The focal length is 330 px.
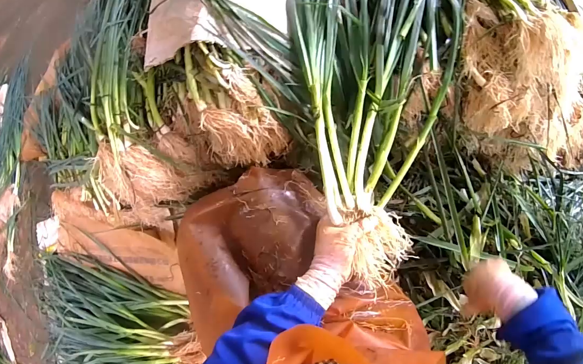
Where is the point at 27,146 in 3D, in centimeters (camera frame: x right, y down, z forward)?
(-122.5, -20.8, 115.3)

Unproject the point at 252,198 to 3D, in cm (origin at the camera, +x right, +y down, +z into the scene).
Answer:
(-6.2, 2.6, 51.7)

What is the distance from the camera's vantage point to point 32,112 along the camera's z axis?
1.185 metres

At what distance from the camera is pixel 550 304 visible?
312mm

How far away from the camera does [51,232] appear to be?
1.054 meters

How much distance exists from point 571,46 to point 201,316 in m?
0.843

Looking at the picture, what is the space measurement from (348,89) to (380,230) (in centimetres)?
24.4

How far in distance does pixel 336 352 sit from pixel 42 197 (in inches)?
56.05

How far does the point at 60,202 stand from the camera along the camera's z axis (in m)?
0.865

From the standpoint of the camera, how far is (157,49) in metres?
0.535

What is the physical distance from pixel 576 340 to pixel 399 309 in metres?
0.299

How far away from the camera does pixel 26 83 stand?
1.266 meters

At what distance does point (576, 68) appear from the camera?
1.394 ft

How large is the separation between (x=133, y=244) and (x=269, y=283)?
23.22 inches

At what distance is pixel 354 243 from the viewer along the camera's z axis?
0.448 m

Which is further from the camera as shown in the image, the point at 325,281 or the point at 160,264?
the point at 160,264

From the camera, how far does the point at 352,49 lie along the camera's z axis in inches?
20.94

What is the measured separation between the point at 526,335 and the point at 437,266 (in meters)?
0.322

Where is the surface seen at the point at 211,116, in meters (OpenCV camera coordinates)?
(-0.127, -0.106, 0.503)
